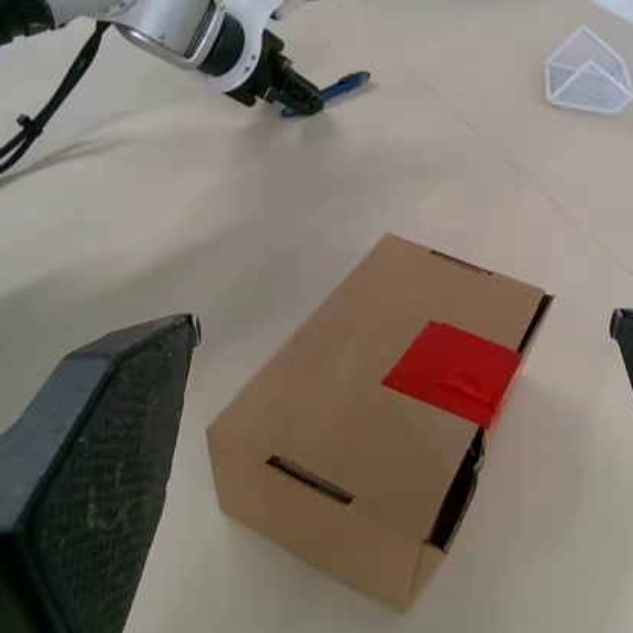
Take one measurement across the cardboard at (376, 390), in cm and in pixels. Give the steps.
Physical size ≈ 15.5 cm
Endpoints: (296, 553), (445, 254)
Size in pixels = √((445 − 296)² + (553 − 254)²) = 334 px
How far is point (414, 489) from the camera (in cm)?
20.1
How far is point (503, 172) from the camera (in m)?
0.49
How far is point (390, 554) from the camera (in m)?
0.20
